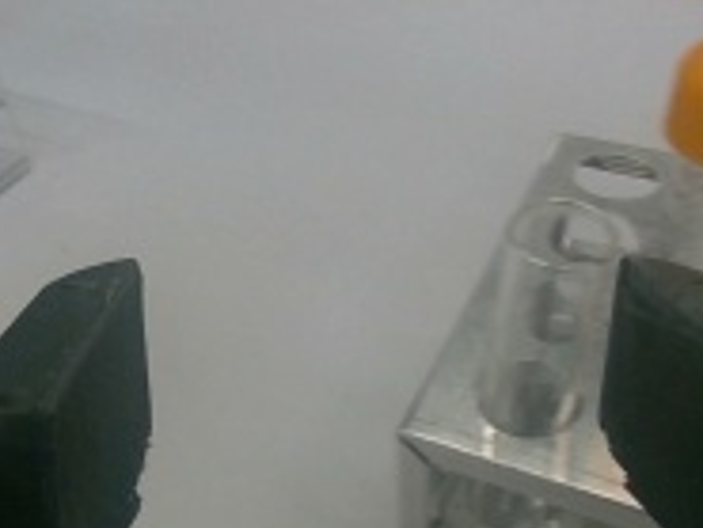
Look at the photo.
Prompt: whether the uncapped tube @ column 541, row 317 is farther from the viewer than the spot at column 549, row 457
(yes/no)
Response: yes

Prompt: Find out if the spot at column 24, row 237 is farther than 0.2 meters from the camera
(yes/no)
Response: yes

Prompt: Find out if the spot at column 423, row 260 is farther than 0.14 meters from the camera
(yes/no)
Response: yes

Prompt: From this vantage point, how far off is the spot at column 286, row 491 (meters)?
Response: 0.216

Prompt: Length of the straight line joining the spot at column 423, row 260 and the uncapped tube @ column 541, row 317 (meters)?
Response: 0.127

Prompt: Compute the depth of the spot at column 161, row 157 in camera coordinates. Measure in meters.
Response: 0.344

